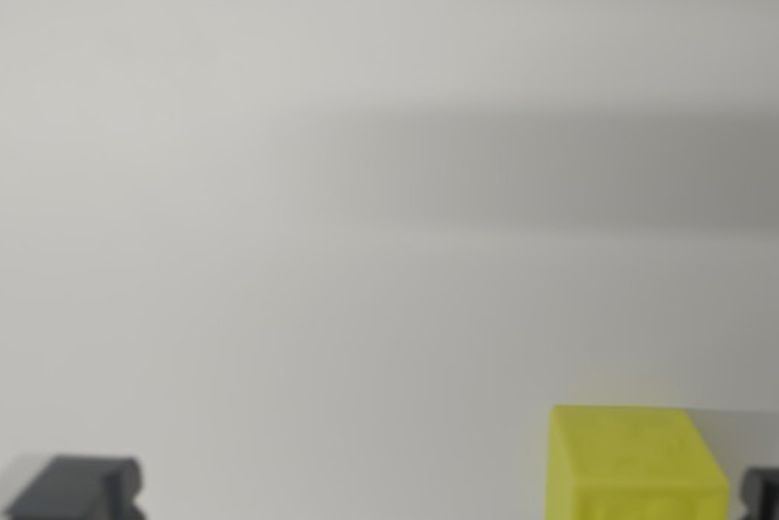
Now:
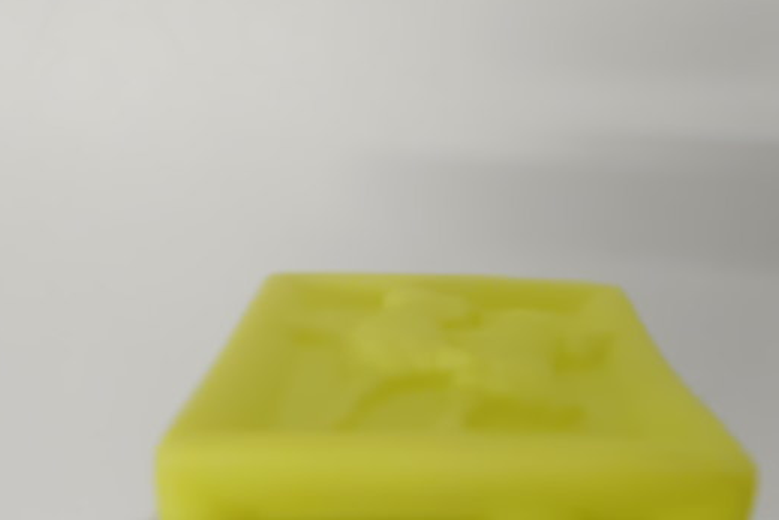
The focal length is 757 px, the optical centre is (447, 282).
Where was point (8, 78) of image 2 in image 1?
[104, 369]
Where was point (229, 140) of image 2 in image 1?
[357, 422]
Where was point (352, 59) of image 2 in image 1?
[500, 334]
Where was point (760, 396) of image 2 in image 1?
out of view
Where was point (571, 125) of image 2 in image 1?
[756, 396]
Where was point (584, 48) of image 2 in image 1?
[774, 316]
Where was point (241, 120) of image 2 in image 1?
[371, 402]
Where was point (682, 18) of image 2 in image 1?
out of view
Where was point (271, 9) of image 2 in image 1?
[407, 286]
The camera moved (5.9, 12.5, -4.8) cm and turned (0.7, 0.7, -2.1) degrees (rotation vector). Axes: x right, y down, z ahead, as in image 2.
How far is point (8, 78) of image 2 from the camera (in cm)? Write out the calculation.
Same point in image 1: (104, 369)
Lens distortion: small
Without the rotation = (104, 369) rotated by (-0.7, -0.7, 2.1) degrees = (89, 366)
Disparity in y = 366 - 78 = 288 px
Pixels from centre = 366 - 282 = 84 px
Depth = (focal length * move down - pixels from centre * move ahead) / disparity = (757 * 12.5 - 84 * (-4.8)) / 288 = (9462.5 - (-403.2)) / 288 = 9865.7 / 288 = 34.3 cm
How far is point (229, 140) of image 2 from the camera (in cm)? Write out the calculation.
Same point in image 1: (357, 422)
Lens distortion: small
Without the rotation = (357, 422) rotated by (-0.7, -0.7, 2.1) degrees = (342, 428)
Disparity in y = 428 - 140 = 288 px
Pixels from centre = 428 - 282 = 146 px
Depth = (focal length * move down - pixels from centre * move ahead) / disparity = (757 * 12.5 - 146 * (-4.8)) / 288 = (9462.5 - (-700.8)) / 288 = 10163.3 / 288 = 35.3 cm
